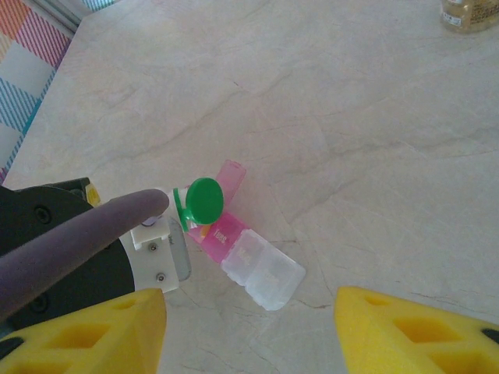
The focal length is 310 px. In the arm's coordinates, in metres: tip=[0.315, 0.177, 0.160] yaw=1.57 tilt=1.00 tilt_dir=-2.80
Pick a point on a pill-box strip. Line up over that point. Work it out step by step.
Pill-box strip: pixel (254, 255)
Spot straight below the gripper: (352, 321)
Gap right in the image ≈ -0.059 m
Gap up in the image ≈ 0.047 m
Image right, in the arm's axes = (cos(yaw), sin(yaw)) = (cos(1.57), sin(1.57)) = (0.001, 1.000)
Image up, in the arm's axes = (-sin(yaw), cos(yaw)) = (-1.000, 0.001)
Move = gap right · image right + gap up · image up = -0.059 · (0.001, 1.000) + 0.047 · (-1.000, 0.001) = (-0.047, -0.059) m
Target = tip + move = (0.315, 0.177) + (-0.047, -0.059) = (0.268, 0.118) m
Distance to move = √((-0.047)² + (-0.059)²) = 0.075 m
Lined up already (within 0.02 m)? 0.075 ≥ 0.02, so no
